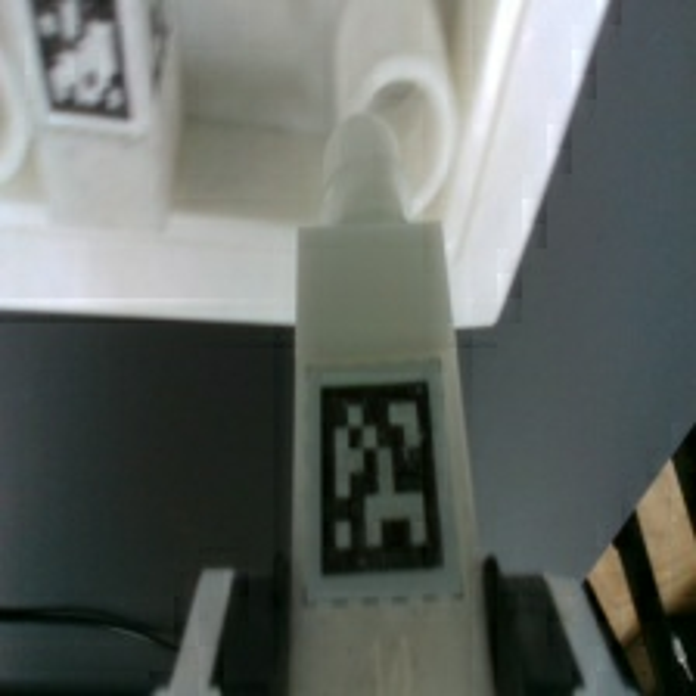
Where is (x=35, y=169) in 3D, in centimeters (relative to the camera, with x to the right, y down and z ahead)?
(-8.9, -2.7, 13.8)

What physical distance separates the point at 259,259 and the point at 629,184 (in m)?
0.145

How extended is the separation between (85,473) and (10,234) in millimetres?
130

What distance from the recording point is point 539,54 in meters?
0.132

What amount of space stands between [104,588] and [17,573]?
0.049m

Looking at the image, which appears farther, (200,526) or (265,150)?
(200,526)

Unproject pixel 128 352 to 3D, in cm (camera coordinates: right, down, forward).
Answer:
(-9.9, 0.3, 21.7)

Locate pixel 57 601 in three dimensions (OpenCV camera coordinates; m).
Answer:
(-0.192, 0.095, 0.320)

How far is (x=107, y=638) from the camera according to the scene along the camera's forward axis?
0.352 m

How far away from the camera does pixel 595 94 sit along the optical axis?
17.4cm

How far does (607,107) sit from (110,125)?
0.533 ft

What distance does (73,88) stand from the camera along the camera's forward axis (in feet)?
0.402

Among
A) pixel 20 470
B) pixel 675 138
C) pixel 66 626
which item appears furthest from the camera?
pixel 66 626

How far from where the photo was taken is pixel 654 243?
21.0 cm

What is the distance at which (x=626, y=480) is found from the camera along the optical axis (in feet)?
0.998

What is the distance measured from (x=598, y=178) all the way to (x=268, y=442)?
0.550 feet

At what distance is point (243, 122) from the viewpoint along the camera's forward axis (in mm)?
164

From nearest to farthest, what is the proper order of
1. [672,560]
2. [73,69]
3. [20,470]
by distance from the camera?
1. [73,69]
2. [20,470]
3. [672,560]

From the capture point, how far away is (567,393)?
0.256 meters

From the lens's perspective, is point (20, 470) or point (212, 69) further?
point (20, 470)

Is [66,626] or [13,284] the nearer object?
[13,284]

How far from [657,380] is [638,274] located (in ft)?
0.191

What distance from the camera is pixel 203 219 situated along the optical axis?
0.151 meters
